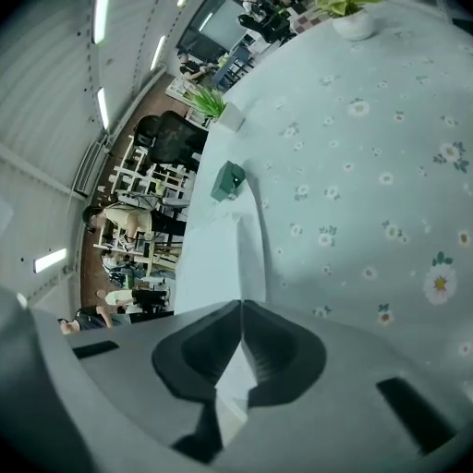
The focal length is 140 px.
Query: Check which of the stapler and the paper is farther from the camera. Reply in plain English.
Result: The paper.
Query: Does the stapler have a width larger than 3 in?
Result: Nope
